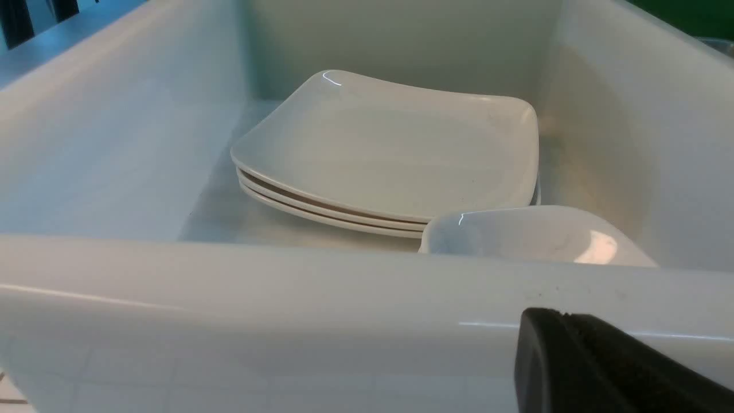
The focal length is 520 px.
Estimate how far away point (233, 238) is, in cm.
35.3
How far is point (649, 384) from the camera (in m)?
0.085
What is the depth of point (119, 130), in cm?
28.2
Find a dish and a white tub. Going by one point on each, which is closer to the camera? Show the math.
Dish: at (393, 151), depth ≈ 42.1 cm
White tub: at (156, 324), depth ≈ 12.1 cm
Comparison: 12.1 < 42.1
Closer: white tub
